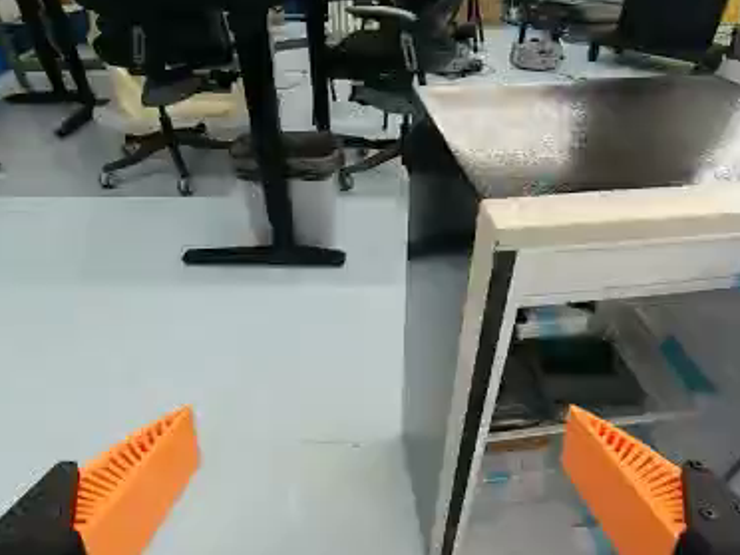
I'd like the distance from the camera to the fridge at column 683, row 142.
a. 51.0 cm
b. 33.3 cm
a
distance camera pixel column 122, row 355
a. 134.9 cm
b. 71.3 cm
a
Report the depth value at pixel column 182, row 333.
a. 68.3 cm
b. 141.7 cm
b
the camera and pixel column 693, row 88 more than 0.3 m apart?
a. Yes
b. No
a
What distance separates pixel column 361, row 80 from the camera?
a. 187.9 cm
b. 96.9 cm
a
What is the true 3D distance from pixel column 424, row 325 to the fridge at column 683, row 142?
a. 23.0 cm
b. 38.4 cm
b
